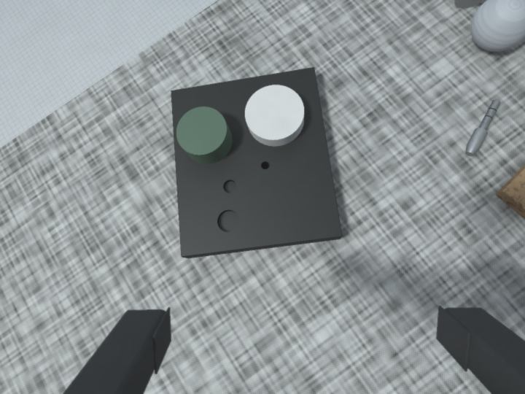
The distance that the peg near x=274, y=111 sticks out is 14 millimetres.
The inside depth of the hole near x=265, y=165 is 13 millimetres.
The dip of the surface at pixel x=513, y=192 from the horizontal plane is 1°.
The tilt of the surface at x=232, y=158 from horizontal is 0°.
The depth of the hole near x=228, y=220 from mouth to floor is 5 millimetres.
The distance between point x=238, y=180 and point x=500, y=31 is 234 millimetres.
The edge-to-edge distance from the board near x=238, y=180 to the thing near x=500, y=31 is 132 millimetres.
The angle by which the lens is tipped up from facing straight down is 14°.
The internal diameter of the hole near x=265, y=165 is 7 millimetres.
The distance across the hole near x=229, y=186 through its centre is 11 millimetres.
